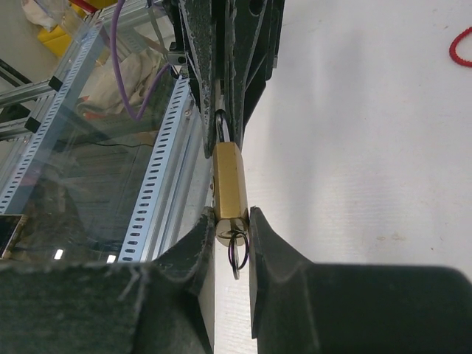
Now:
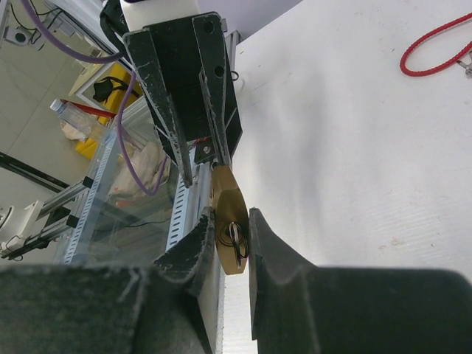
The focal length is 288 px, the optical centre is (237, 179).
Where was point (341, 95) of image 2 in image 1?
[374, 64]
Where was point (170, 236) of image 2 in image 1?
[149, 170]
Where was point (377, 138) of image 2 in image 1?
[403, 123]
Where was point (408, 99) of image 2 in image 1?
[448, 90]
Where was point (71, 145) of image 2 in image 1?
[32, 31]
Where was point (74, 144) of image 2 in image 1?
[37, 31]
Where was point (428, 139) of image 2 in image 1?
[458, 140]
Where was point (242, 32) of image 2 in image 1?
out of view
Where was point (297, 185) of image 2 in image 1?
[304, 151]
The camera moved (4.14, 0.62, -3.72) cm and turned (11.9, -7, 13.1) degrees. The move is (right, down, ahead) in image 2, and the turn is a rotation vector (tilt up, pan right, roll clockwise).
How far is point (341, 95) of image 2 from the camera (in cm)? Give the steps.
In image 1: (374, 64)
Lens distortion: small
Corrected for the turn = (374, 64) rotated by (-11.9, 7, -13.1) degrees = (385, 93)
Parallax in x = 385 − 341 = 44 px
Pixels from centre = 385 − 237 = 148 px
Depth = (focal length × move right − pixels from centre × move ahead) / parallax = (288 × 4.14 − 148 × (-3.72)) / 44 = (1192.32 − (-550.56)) / 44 = 1742.88 / 44 = 39.6 cm
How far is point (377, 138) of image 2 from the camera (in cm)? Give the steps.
In image 1: (403, 123)
Lens distortion: small
Corrected for the turn = (403, 123) rotated by (-11.9, 7, -13.1) degrees = (435, 139)
Parallax in x = 435 − 377 = 58 px
Pixels from centre = 435 − 237 = 198 px
Depth = (focal length × move right − pixels from centre × move ahead) / parallax = (288 × 4.14 − 198 × (-3.72)) / 58 = (1192.32 − (-736.56)) / 58 = 1928.88 / 58 = 33.3 cm
